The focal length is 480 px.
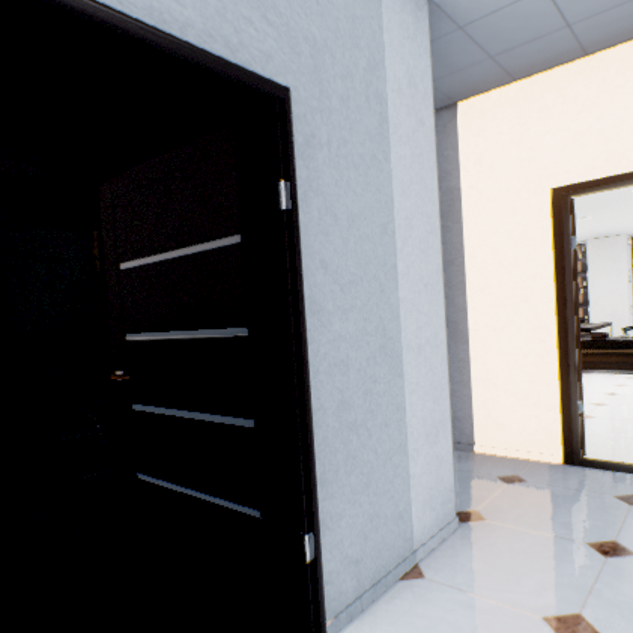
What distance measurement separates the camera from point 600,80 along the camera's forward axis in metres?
3.46

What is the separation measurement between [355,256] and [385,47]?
1.09 m

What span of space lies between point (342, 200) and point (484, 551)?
1911 mm

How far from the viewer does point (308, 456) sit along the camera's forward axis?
5.89 ft

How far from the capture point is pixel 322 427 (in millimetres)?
1900

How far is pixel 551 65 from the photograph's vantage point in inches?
142

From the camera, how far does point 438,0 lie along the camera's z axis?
278cm

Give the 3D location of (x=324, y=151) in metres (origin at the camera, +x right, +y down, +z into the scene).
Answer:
(0.03, -0.67, 1.99)

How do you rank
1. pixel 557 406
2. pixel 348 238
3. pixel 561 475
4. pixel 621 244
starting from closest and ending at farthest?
pixel 348 238
pixel 561 475
pixel 557 406
pixel 621 244

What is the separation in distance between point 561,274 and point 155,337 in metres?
2.96

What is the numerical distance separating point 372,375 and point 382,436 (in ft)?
0.99

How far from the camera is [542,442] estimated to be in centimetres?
379

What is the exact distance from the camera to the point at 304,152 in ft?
6.25

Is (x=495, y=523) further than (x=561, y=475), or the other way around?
(x=561, y=475)

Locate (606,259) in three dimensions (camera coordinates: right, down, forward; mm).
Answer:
(8370, -1619, 13825)

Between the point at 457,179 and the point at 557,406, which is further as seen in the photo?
the point at 457,179

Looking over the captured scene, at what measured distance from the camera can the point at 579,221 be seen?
10.8 m

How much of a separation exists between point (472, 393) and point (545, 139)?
6.91 feet

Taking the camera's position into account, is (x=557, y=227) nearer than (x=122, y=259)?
No

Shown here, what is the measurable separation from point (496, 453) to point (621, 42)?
3.16 meters

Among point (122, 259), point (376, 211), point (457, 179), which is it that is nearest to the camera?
point (376, 211)

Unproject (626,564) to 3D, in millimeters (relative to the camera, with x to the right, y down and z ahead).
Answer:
(1473, 1183, 2219)

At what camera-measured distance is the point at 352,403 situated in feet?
6.74
